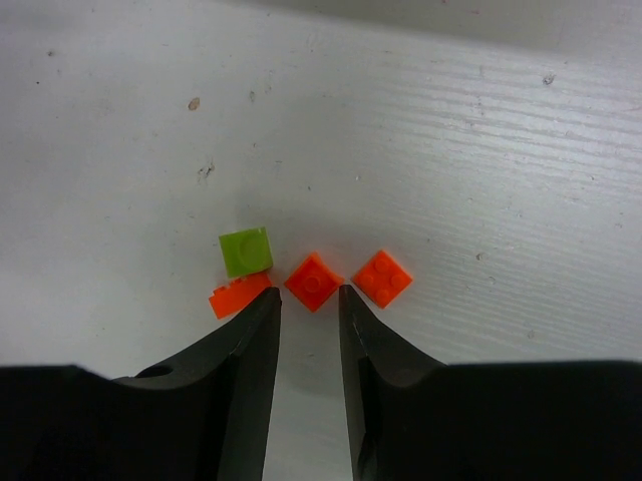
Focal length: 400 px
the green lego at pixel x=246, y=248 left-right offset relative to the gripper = 0.9 inches to the left
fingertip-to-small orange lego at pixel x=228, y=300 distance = 1.3 inches
